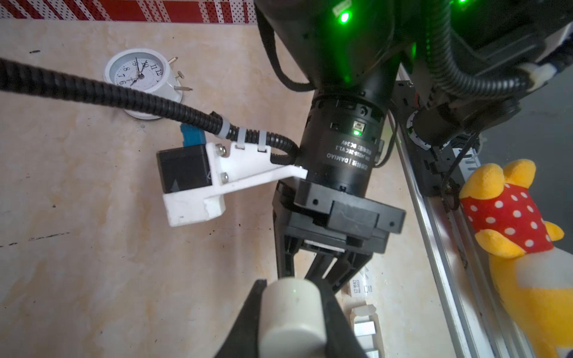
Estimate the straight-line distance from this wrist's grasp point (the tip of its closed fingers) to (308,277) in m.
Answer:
0.08

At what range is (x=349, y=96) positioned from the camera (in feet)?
0.41

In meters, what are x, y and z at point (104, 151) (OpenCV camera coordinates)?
(-0.261, -0.033, 0.282)

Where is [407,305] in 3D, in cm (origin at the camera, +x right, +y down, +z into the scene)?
(14.9, 15.4, 25.8)

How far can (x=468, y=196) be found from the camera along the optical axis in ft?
0.85

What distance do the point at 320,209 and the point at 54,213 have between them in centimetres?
34.4

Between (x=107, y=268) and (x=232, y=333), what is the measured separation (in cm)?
27.0

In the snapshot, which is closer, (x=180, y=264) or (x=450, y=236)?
(x=180, y=264)

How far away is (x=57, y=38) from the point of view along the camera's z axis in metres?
0.33

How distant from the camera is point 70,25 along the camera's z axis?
0.34 metres

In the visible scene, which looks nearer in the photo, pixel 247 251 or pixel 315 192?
pixel 315 192

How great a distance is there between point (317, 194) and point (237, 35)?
0.39 m

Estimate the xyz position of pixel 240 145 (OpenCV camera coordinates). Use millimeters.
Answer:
(-35, -20, 139)

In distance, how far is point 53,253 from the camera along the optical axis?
238mm

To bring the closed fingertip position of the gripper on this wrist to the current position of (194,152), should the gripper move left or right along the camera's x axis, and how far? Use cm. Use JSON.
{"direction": "left", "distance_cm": 5.9}

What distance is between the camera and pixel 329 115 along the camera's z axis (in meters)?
0.13

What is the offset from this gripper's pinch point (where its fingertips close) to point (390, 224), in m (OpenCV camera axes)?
(0.056, -0.026, 0.019)

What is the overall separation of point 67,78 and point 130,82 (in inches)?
10.24

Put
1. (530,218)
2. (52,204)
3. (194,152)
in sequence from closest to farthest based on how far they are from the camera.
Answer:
(194,152)
(530,218)
(52,204)

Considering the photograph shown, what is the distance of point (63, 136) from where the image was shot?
11.13 inches

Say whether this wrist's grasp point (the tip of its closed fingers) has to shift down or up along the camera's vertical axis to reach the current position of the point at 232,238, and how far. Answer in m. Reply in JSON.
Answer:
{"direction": "down", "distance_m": 0.025}

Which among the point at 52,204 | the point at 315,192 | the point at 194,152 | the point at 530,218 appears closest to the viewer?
the point at 315,192

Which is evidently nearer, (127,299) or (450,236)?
(127,299)

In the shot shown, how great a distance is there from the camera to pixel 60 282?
0.752 ft

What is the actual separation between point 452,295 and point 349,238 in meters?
0.26

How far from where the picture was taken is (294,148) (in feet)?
0.49

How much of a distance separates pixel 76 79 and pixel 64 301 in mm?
280
